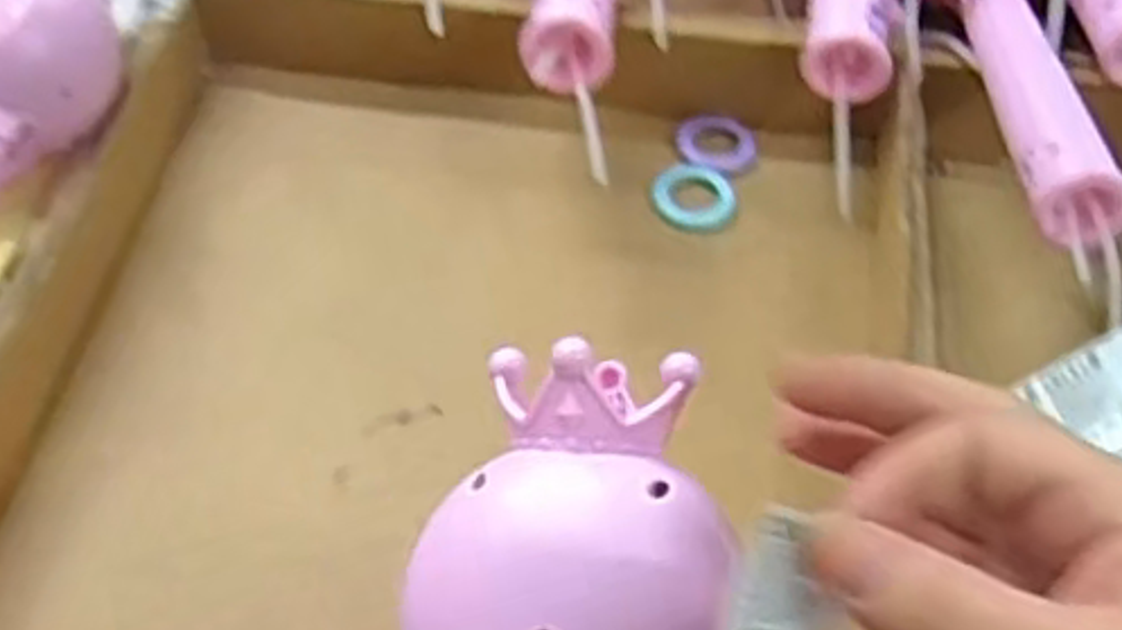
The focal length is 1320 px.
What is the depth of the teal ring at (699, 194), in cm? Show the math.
Opposite edges: (649, 198), (738, 198)
Physical span ~ 4.1 cm
Span in the image = 738 - 649 = 89 px
Distance from the camera = focal length * physical span / span in the image = 1320 * 4.1 / 89 = 60.8 cm
